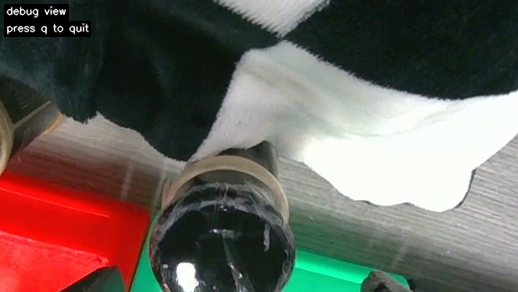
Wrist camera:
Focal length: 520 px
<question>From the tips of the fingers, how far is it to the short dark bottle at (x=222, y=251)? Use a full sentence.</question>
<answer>The gap from the gripper tips to the short dark bottle at (x=222, y=251) is around 1.1 cm.</answer>
